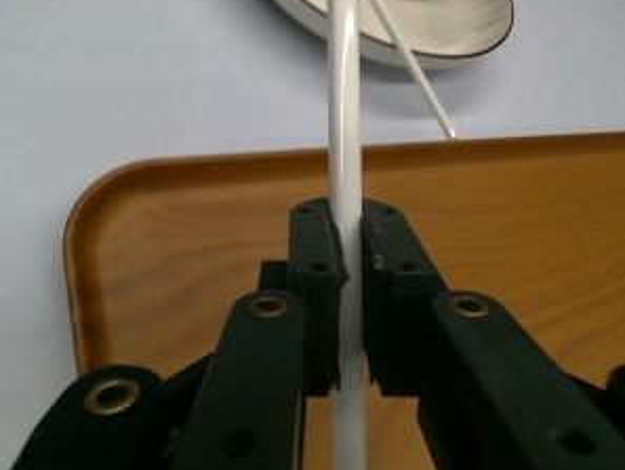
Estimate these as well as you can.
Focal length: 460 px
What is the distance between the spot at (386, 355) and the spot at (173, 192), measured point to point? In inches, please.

Going straight from the spot at (386, 355) to the spot at (173, 192) covers 4.7in.

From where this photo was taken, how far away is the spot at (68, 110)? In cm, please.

Along the camera's viewing axis, the spot at (68, 110) is 18.1cm out.

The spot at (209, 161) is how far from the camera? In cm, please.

Looking through the camera, the spot at (209, 161) is about 17.4cm away.

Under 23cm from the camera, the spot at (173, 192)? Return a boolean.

True

